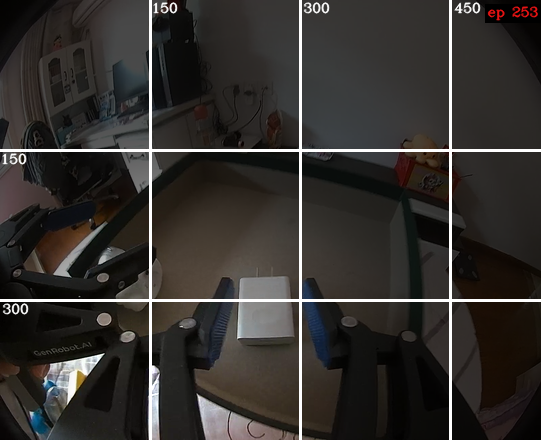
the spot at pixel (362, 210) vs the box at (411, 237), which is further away It would be the spot at pixel (362, 210).
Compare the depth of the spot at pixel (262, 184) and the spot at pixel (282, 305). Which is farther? That would be the spot at pixel (262, 184).
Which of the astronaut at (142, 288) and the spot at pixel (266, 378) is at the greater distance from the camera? Looks like the astronaut at (142, 288).
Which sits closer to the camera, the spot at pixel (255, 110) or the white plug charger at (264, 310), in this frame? It's the white plug charger at (264, 310).
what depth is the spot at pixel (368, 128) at Around 89.8 cm.
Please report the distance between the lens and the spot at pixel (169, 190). Looks like 23.9 cm.
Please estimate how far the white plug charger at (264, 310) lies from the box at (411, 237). Looks like 13.8 cm.
